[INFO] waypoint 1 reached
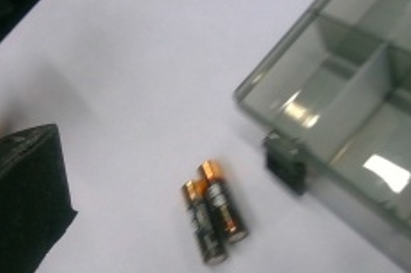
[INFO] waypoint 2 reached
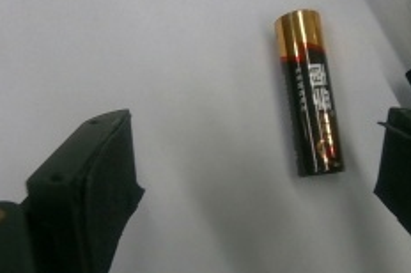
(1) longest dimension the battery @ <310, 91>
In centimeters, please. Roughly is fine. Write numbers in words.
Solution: Five centimetres
